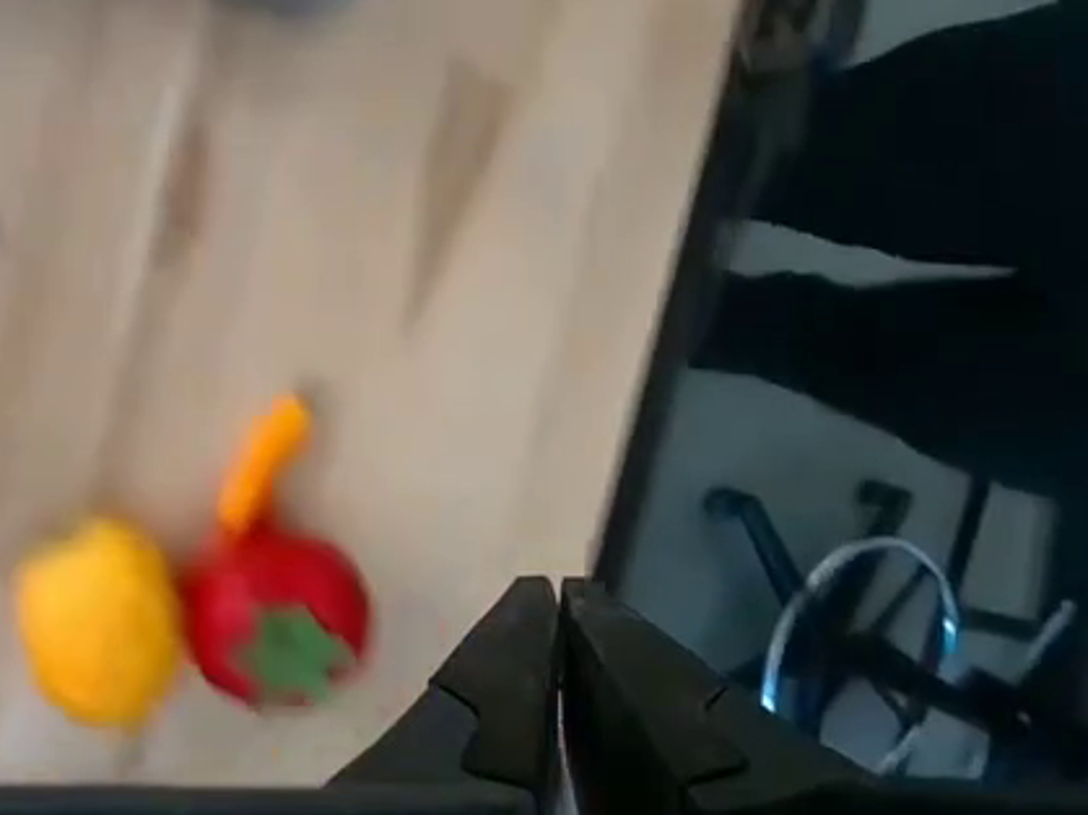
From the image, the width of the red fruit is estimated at 64 millimeters.
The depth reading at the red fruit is 300 millimeters.
